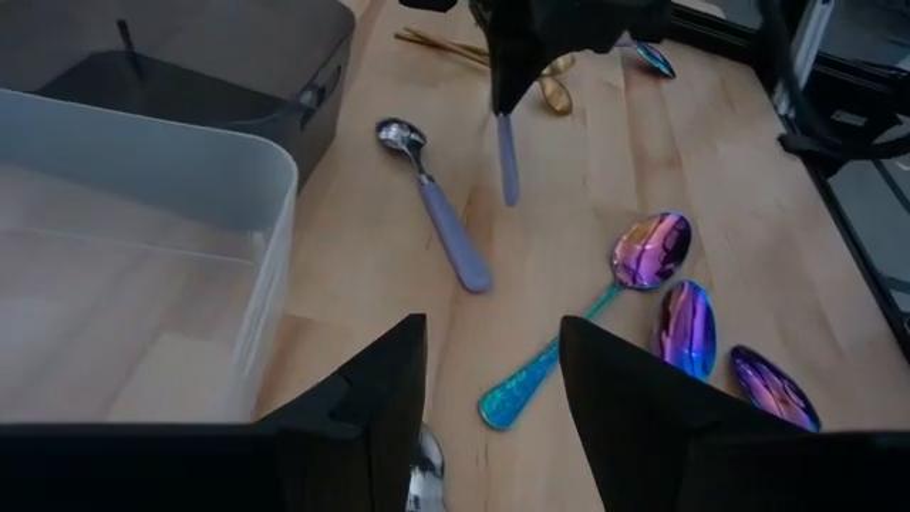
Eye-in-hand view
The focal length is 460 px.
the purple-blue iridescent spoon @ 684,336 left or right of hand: right
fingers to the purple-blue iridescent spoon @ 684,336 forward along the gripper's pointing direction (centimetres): 14.0
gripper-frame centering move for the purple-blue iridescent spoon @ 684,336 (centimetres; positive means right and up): (12.1, -7.7)
